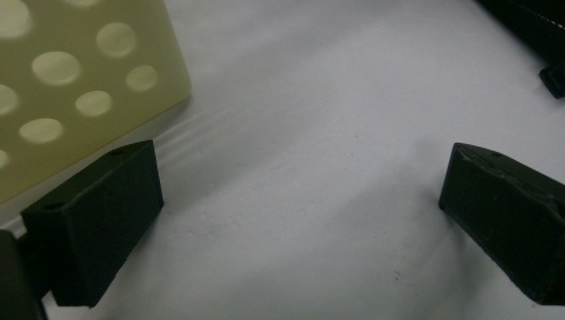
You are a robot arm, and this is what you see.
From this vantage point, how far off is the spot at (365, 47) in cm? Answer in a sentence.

The spot at (365, 47) sits 12.5 cm from the camera.

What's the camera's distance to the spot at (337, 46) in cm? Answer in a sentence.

The picture puts the spot at (337, 46) at a depth of 12.4 cm.

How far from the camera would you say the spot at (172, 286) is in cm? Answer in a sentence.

The picture puts the spot at (172, 286) at a depth of 8.6 cm.

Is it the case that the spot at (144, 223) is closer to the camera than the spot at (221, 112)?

Yes.

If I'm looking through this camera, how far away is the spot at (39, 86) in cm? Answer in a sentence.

Looking through the camera, the spot at (39, 86) is about 7.0 cm away.

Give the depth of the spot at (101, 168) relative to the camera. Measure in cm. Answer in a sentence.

Relative to the camera, the spot at (101, 168) sits at a depth of 6.7 cm.

